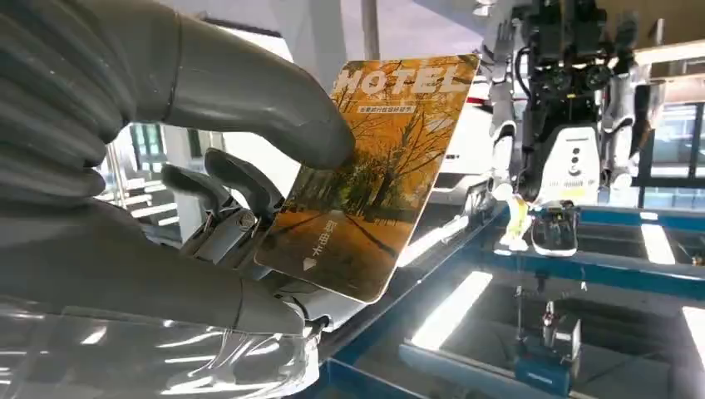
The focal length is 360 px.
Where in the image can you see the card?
(374, 174)

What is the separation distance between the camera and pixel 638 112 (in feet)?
5.739

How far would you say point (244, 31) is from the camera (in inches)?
127.02
